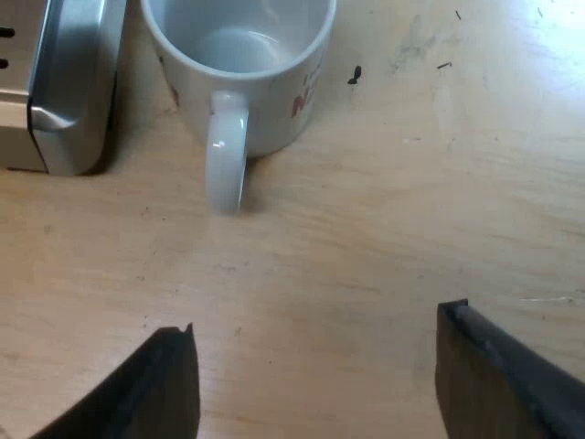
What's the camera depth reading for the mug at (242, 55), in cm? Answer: 33.2 cm
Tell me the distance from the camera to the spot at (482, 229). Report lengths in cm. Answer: 32.4 cm
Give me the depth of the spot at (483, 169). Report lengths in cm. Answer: 33.2 cm
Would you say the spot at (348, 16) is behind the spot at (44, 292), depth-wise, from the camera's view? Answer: yep
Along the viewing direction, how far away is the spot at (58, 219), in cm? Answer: 30.3 cm
